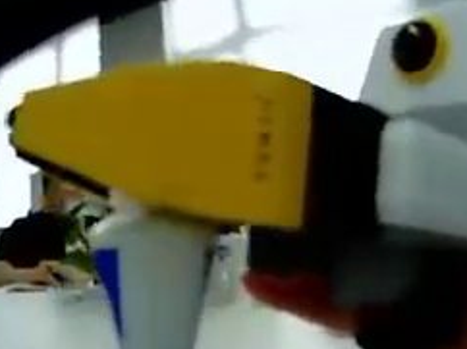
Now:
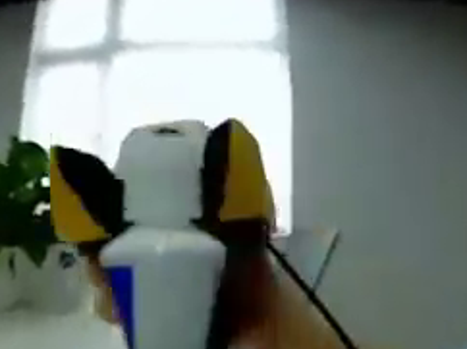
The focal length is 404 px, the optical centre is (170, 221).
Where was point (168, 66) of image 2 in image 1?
[304, 45]
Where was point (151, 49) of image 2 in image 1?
[278, 30]
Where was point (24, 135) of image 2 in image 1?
hidden
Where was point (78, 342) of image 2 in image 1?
[232, 335]
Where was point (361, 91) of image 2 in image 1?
out of view
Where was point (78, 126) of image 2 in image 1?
hidden
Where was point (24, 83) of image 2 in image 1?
hidden
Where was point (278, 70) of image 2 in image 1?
hidden
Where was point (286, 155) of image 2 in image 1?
hidden
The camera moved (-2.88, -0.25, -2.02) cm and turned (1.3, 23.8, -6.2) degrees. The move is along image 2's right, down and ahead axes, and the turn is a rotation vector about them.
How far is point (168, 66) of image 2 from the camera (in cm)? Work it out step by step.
Match in image 1: (304, 45)
Lens distortion: too large to triangulate
Depth ~ 245.2 cm
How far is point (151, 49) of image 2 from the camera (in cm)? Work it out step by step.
Match in image 1: (278, 30)
Lens distortion: too large to triangulate
Depth ~ 247.6 cm
